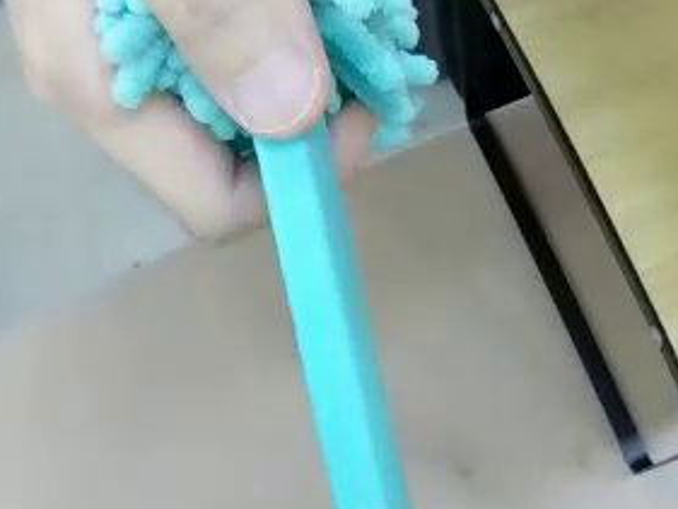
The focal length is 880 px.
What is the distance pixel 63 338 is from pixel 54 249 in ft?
3.598

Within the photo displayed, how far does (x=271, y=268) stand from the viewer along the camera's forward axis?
46.4cm

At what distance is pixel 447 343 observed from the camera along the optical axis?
434 millimetres

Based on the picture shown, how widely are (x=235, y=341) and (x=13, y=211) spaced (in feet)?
4.065

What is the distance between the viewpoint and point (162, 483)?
439 mm

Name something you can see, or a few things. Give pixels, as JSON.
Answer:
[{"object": "handle", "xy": [360, 478]}]

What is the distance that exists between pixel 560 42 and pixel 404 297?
0.602 ft

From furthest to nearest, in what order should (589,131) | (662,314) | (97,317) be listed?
(97,317), (589,131), (662,314)

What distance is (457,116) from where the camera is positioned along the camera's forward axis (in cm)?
145.3

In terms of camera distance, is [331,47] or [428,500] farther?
[428,500]

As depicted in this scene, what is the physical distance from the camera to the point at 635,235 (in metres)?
0.271

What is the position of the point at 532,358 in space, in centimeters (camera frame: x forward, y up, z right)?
(42.4, -5.0, 9.5)

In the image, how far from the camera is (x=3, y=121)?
1628 mm

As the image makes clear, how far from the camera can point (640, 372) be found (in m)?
0.412

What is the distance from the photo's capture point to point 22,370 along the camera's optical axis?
475 mm

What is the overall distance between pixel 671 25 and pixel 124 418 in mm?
330

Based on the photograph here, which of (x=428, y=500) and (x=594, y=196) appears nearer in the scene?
(x=594, y=196)

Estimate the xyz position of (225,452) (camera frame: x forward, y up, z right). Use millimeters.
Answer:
(438, -100, -59)
